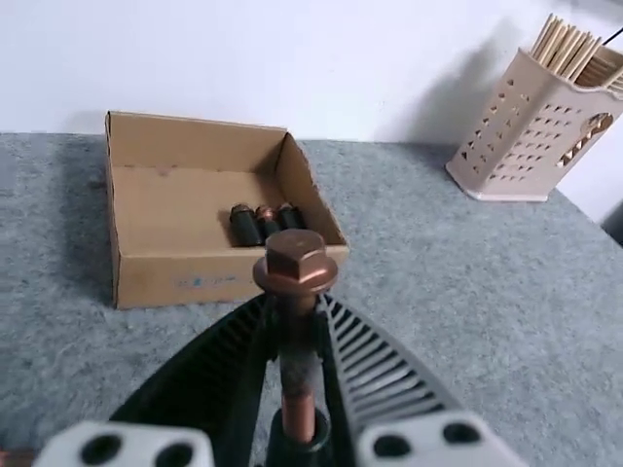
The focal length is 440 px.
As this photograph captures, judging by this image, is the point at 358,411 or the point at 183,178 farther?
the point at 183,178

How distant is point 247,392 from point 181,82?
0.365 metres

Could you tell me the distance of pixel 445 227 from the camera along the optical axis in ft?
1.527

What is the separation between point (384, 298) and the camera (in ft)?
1.188

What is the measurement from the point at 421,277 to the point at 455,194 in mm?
168

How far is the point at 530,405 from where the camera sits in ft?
1.079

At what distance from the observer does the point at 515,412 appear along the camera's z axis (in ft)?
1.051

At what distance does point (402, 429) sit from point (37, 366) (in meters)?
0.238

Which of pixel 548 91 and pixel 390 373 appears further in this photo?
pixel 548 91

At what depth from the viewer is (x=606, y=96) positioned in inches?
17.99

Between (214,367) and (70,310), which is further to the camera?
(70,310)

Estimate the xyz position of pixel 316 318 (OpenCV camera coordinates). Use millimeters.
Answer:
(1, 23, 116)

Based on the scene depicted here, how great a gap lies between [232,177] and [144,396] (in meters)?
0.340

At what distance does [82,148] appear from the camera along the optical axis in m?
0.378

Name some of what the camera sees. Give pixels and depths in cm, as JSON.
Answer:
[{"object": "pale beige holder", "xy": [531, 136], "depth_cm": 46.8}, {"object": "plain white wall", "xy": [292, 58], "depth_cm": 42.5}]

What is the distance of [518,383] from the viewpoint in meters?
0.341

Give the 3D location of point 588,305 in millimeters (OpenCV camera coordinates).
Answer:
(278, 73, 443)

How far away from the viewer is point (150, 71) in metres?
0.380
